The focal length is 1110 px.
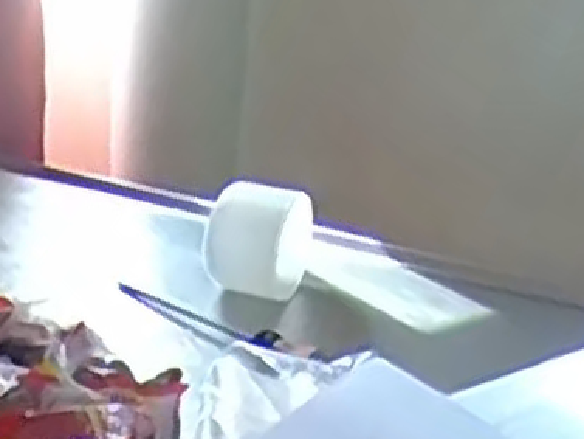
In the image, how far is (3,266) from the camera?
3.923ft

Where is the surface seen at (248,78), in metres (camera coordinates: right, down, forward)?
(-0.060, -0.195, 1.538)

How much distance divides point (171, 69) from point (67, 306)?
469mm

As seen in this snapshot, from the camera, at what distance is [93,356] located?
2.613 ft

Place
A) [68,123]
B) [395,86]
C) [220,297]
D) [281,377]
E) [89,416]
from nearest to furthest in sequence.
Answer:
[89,416] → [281,377] → [220,297] → [395,86] → [68,123]

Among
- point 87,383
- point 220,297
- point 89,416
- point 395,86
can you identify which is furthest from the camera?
point 395,86

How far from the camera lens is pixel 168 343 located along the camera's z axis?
107.7cm

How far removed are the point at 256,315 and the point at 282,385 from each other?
21.6 centimetres

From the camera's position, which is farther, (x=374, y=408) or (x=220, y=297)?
(x=220, y=297)

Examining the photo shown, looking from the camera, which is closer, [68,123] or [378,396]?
[378,396]

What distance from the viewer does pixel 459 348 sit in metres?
1.123

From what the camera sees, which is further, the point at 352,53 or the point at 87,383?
the point at 352,53

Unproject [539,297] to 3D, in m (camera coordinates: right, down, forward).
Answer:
(0.257, 0.080, 1.157)

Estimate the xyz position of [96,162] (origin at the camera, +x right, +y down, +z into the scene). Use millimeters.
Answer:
(-279, -82, 1581)

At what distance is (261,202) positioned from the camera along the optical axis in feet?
3.622

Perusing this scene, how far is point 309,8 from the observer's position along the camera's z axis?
1384mm

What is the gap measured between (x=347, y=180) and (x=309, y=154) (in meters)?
0.072

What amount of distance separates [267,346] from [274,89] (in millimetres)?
615

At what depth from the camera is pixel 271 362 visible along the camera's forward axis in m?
0.945

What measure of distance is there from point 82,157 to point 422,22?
1.848ft

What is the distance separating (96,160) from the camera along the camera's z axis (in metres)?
1.576

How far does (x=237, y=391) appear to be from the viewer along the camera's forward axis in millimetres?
927

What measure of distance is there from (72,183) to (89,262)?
18.6 cm
